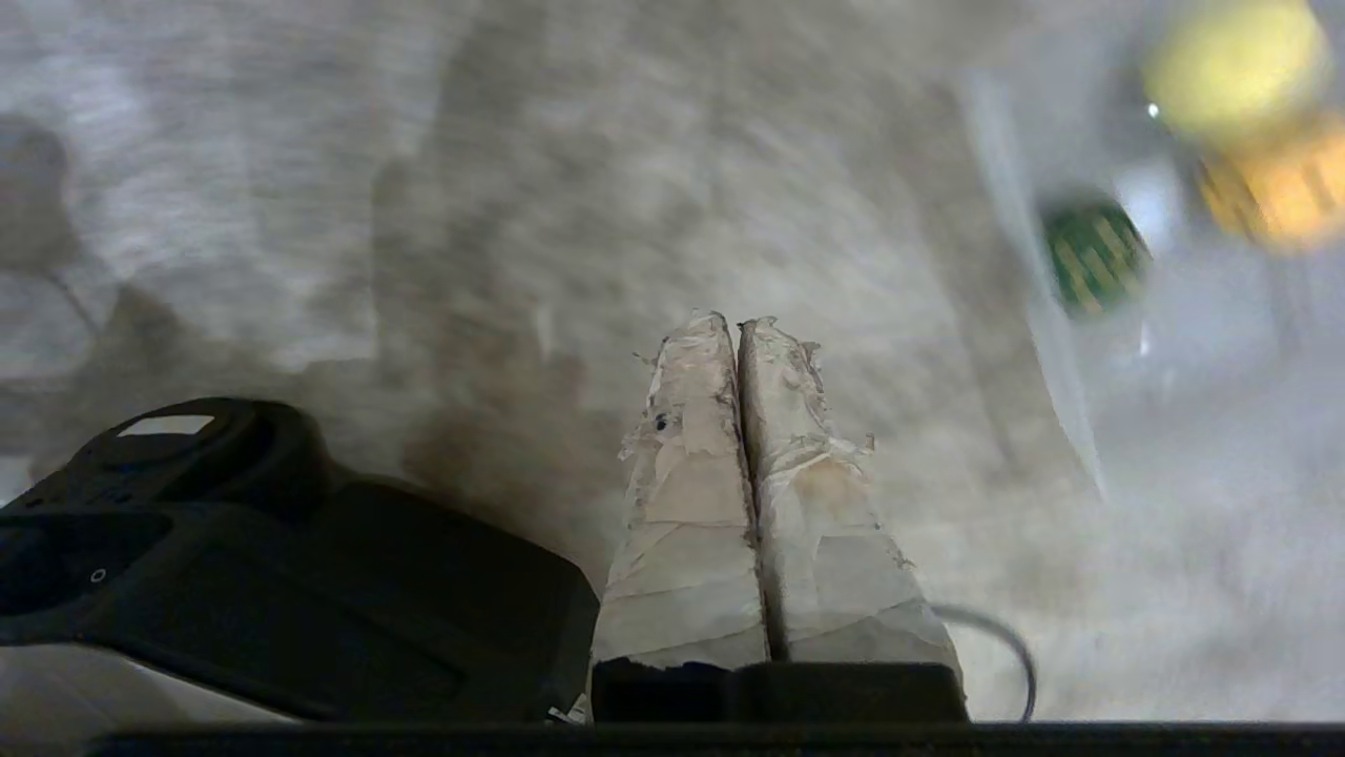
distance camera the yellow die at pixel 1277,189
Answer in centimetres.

38.6

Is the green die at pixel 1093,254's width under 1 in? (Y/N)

N

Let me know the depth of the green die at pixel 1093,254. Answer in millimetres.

409

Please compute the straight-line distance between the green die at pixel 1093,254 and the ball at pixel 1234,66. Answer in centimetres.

11.4

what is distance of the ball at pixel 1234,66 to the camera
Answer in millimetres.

359

